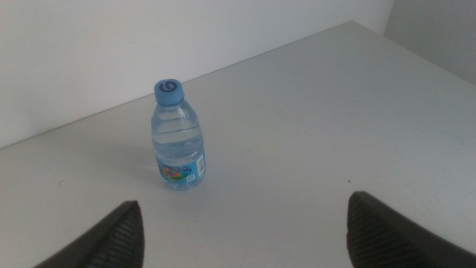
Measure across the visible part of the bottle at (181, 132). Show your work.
Real span ≈ 5.9 cm
Edges: (152, 140), (200, 128)
Span in the image = √((200 − 152)² + (140 − 128)²) = 49 px
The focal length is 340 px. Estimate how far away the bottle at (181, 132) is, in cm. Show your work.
Distance = focal length × real span ÷ span in the image = 340 × 5.9 ÷ 49 = 40.9 cm
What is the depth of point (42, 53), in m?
0.479
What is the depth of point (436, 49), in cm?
87.0
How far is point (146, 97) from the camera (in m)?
0.629
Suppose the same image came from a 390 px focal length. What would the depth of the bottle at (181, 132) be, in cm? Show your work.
Distance = focal length × real span ÷ span in the image = 390 × 5.9 ÷ 49 = 47.0 cm
